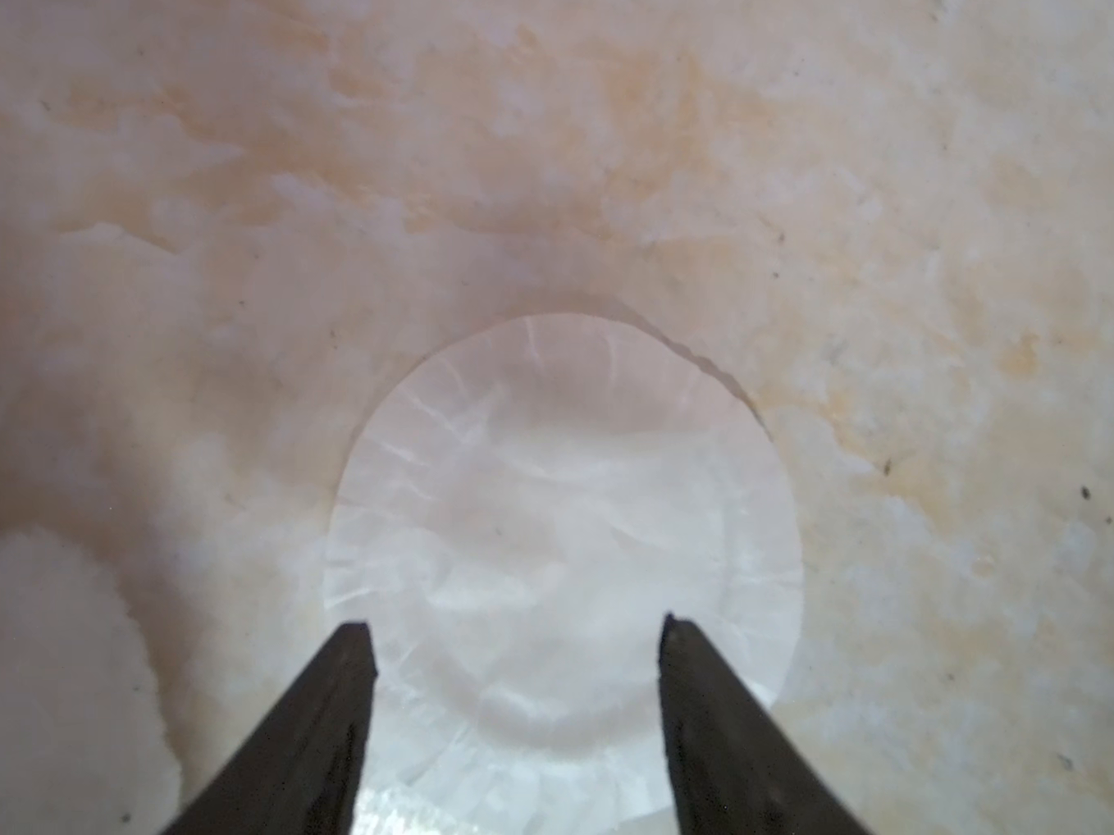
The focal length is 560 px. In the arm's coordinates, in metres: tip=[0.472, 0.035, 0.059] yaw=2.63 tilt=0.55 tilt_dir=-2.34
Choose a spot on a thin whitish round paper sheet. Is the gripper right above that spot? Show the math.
Thin whitish round paper sheet: at (562, 499)
Where the gripper would land: (485, 562)
Offset right in the image: about 0.020 m
Offset up in the image: about 0.013 m
Image right, in the arm's axes = (cos(yaw), sin(yaw)) = (cos(2.63), sin(2.63)) = (-0.872, 0.490)
Image up, in the arm's axes = (-sin(yaw), cos(yaw)) = (-0.490, -0.872)
Move = offset right * image right + offset up * image up = 0.020 * (-0.872, 0.490) + 0.013 * (-0.490, -0.872) = (-0.024, -0.002) m
Target = tip + move = (0.472, 0.035) + (-0.024, -0.002) = (0.448, 0.033) m
Length of the move = sqrt((-0.024)^2 + (-0.002)^2) = 0.024 m
Lined up (within 0.02 m)? 0.024 >= 0.02, so no
